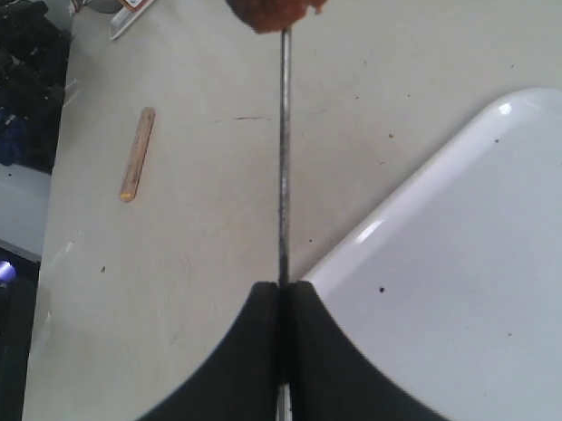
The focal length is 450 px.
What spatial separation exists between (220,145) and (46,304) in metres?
0.270

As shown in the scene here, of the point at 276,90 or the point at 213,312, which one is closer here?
the point at 213,312

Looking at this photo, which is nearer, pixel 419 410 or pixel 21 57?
pixel 419 410

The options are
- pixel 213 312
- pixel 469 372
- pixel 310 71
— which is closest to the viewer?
pixel 469 372

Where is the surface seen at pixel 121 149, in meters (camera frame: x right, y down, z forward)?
(-0.224, -0.086, 0.627)

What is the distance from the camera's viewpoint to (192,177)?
0.471 meters

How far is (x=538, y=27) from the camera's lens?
30.1 centimetres

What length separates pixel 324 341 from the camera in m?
0.087

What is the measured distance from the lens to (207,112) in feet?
1.732

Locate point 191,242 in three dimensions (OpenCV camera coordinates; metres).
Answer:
(-0.082, 0.029, 0.410)

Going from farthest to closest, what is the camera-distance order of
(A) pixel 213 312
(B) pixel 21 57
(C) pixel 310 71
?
(B) pixel 21 57 > (C) pixel 310 71 > (A) pixel 213 312

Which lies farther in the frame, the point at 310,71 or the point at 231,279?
the point at 310,71

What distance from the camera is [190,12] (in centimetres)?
76.7

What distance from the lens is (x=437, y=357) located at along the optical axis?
23.0cm

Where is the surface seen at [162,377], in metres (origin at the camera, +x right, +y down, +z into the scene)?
(-0.089, 0.125, 0.343)

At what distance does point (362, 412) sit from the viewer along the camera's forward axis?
0.064 metres

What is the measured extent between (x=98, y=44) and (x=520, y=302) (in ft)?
3.597

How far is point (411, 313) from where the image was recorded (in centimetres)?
24.9

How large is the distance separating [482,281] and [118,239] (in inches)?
15.15

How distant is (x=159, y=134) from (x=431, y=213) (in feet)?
1.334

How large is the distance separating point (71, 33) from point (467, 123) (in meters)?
1.390

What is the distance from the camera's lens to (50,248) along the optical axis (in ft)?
1.942

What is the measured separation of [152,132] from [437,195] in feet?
1.389
